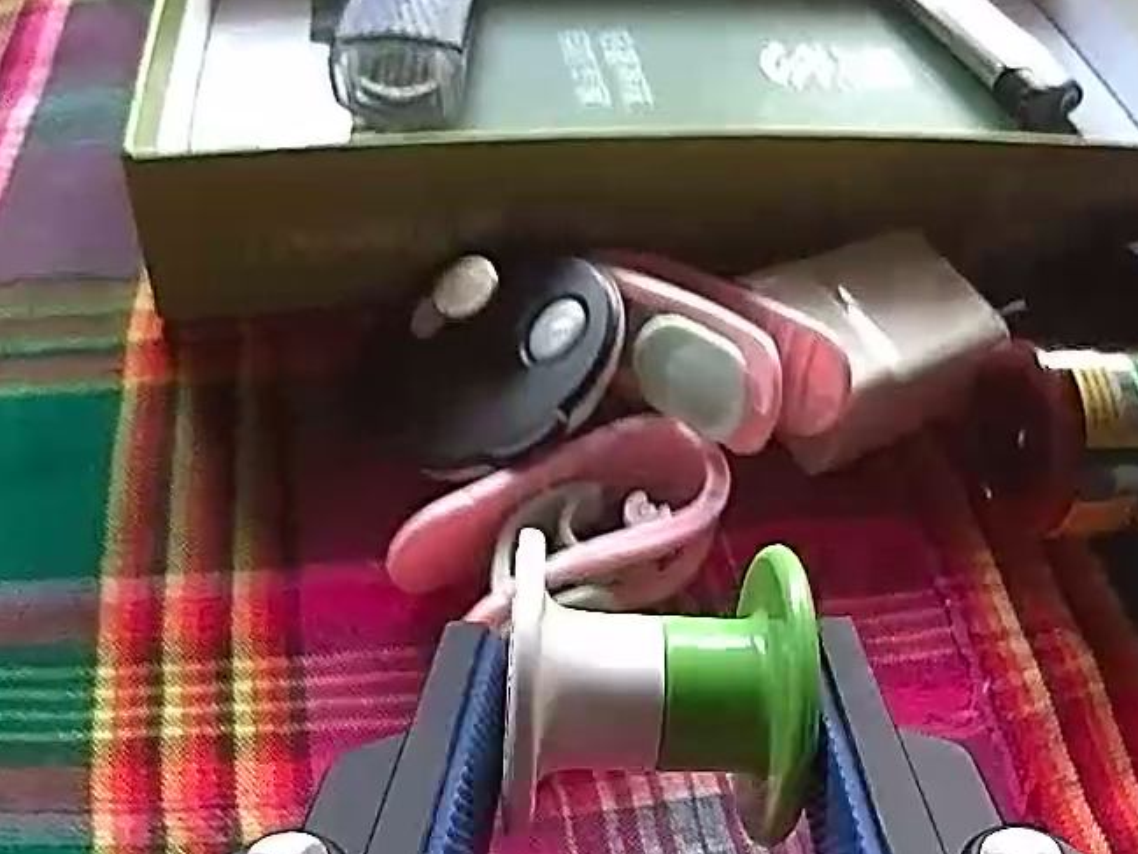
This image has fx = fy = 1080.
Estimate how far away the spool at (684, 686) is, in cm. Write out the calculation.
Real span: about 3.0 cm
Edges: (507, 678), (819, 693)
Span in the image = sqrt((819 - 507)^2 + (693 - 678)^2) = 312 px
Depth = focal length * real span / span in the image = 1080 * 3.0 / 312 = 10.4 cm
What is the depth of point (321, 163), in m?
0.159
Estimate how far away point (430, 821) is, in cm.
8.6
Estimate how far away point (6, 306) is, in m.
0.175
